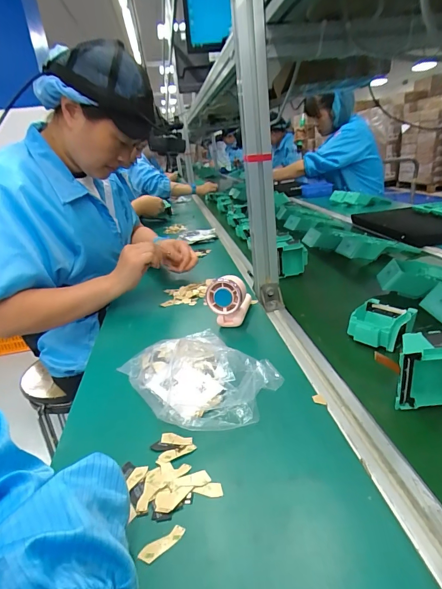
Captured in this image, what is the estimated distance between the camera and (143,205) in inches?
57.91

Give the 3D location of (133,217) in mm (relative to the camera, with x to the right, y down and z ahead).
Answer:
(-251, -220, 1027)

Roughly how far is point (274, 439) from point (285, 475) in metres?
0.042

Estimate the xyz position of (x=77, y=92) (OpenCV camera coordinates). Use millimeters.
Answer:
(-260, -366, 656)

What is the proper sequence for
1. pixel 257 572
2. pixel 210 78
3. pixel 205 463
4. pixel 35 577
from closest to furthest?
pixel 35 577 < pixel 257 572 < pixel 205 463 < pixel 210 78

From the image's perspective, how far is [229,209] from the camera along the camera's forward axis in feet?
5.116

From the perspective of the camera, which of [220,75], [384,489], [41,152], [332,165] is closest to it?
[384,489]

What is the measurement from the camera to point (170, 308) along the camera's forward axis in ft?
2.310

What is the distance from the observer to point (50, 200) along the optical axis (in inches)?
27.69

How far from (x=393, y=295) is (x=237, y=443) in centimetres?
42.8

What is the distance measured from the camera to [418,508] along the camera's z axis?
0.904 feet

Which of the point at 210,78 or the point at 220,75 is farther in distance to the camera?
the point at 210,78

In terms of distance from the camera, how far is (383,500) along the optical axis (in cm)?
28.4

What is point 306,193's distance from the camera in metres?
1.817

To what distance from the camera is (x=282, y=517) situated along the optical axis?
0.934 ft

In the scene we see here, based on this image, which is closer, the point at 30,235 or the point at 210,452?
the point at 210,452

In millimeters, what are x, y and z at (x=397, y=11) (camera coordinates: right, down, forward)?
(264, -422, 532)

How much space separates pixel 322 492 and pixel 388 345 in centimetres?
25.9

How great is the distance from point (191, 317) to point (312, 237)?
0.474 metres

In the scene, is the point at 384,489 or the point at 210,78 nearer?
the point at 384,489

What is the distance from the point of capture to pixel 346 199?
1.473 m

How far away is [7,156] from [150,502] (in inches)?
27.19

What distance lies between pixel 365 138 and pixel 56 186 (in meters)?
1.593
